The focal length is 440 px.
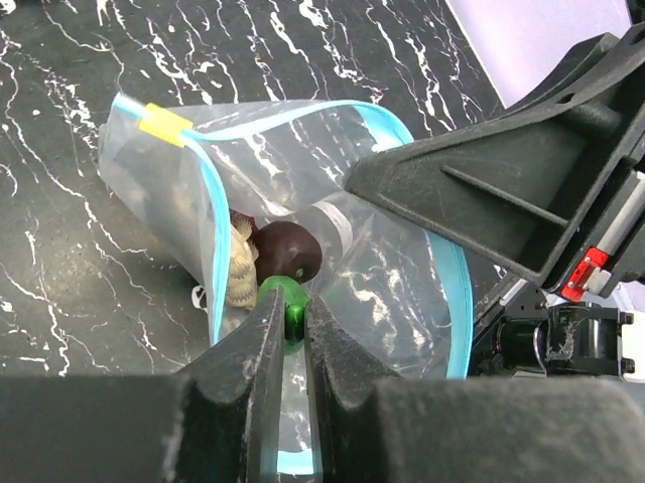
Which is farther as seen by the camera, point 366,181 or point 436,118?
point 436,118

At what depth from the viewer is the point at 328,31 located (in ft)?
1.704

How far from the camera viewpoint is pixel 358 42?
53.9 centimetres

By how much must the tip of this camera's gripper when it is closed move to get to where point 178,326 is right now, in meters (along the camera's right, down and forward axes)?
(-0.117, 0.055, 0.227)

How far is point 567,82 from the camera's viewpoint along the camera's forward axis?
0.176 m

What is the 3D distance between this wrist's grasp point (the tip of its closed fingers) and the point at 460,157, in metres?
0.081

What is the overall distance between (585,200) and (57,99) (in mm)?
393

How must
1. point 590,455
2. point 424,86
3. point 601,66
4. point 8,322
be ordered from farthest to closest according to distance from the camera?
point 424,86 > point 8,322 > point 601,66 > point 590,455

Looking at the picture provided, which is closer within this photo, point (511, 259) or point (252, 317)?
point (252, 317)

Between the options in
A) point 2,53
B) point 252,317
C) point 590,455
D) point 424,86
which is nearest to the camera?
point 590,455

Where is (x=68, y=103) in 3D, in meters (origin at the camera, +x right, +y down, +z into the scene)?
(-0.220, -0.120, 0.363)

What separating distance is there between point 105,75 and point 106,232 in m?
0.145

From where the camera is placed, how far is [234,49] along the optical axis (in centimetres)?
45.3

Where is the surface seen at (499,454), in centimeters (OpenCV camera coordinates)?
(1.2, 1.5, 3.1)

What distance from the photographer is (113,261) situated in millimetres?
359

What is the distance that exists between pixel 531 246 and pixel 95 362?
32.7 centimetres

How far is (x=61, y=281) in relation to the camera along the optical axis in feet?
1.106

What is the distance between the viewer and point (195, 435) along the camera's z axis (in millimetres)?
42

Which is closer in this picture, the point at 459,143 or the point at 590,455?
the point at 590,455

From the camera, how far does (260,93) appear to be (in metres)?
0.459

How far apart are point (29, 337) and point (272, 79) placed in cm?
33.6

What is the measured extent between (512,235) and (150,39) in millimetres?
388

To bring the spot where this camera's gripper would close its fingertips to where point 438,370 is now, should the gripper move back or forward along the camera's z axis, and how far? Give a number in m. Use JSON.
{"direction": "forward", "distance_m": 0.071}

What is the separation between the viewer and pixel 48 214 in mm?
341

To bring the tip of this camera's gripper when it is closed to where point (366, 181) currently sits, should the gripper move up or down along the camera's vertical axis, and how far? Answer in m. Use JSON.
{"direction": "up", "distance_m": 0.043}

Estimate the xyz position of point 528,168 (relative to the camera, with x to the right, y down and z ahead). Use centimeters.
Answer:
(7.7, -2.7, 16.6)

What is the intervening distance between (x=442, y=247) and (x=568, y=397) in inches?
6.24
